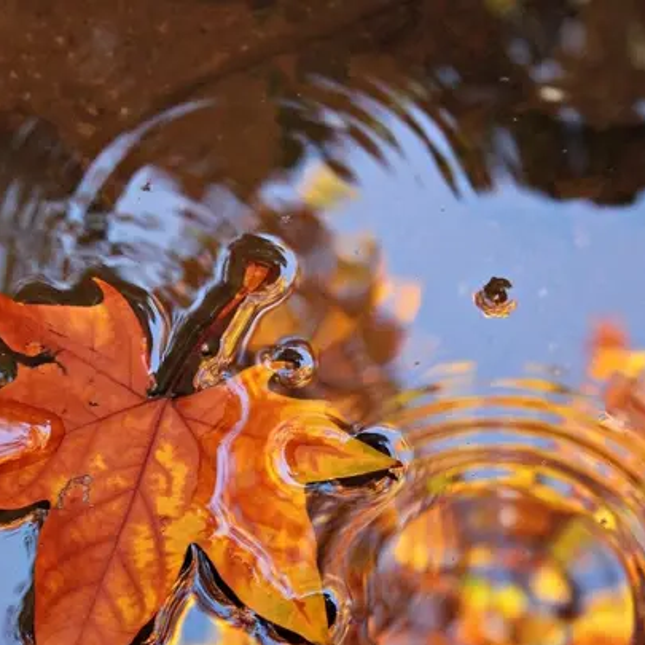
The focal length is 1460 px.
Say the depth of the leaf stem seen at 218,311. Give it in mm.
426 millimeters
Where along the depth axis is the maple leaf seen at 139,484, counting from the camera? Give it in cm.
39 centimeters
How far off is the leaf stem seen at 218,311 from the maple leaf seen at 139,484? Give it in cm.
6 centimeters
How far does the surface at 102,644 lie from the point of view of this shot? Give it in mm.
384 millimeters
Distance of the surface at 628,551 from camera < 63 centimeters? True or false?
True
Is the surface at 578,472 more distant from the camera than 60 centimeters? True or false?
False
